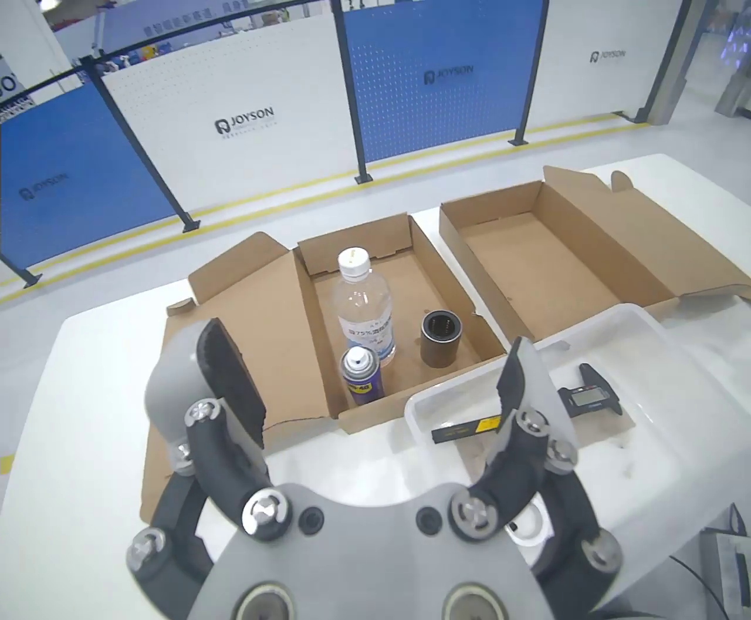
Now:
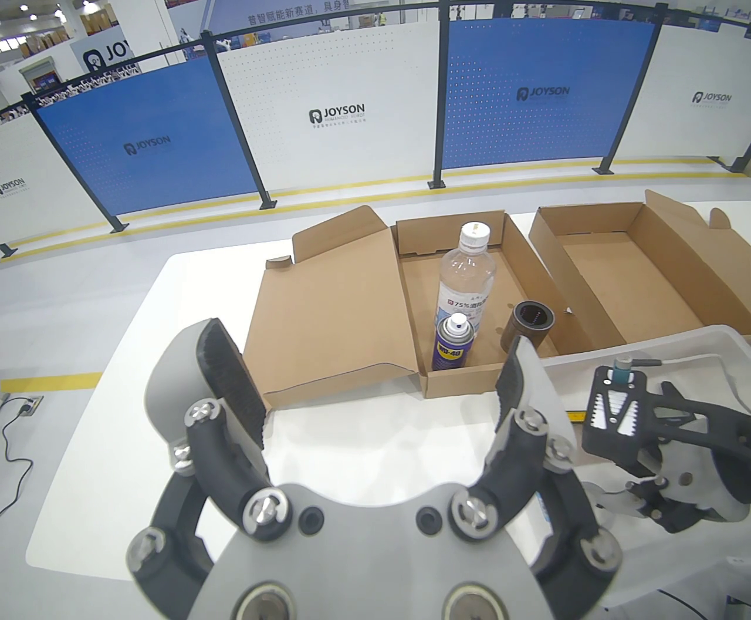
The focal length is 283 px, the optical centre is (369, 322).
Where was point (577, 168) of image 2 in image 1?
[493, 143]
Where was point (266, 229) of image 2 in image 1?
[192, 255]
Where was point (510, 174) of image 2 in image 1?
[432, 158]
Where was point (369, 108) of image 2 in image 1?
[278, 111]
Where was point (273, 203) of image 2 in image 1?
[197, 223]
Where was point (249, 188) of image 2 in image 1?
[167, 211]
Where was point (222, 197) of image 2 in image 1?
[139, 227]
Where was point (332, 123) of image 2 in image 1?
[242, 131]
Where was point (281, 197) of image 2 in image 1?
[205, 215]
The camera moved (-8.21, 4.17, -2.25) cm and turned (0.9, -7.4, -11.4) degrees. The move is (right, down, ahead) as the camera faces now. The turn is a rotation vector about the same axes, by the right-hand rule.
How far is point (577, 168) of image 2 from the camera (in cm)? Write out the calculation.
In image 1: (493, 143)
Lens distortion: too large to triangulate
Estimated depth ≈ 236.6 cm
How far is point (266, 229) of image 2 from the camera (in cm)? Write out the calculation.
In image 1: (192, 255)
Lens distortion: small
With the camera's turn undone = (192, 255) rotated by (-0.9, 7.4, 11.4) degrees = (254, 236)
Disparity in x = 254 - 266 = -12 px
Pixels from centre = 254 - 369 = -115 px
Depth = (focal length × move right - pixels from centre × move ahead) / disparity = (283 × (-8.21) - (-115) × (-2.25)) / (-12) = (-2323.43 - 258.75) / (-12) = -2582.18 / (-12) = 215.2 cm
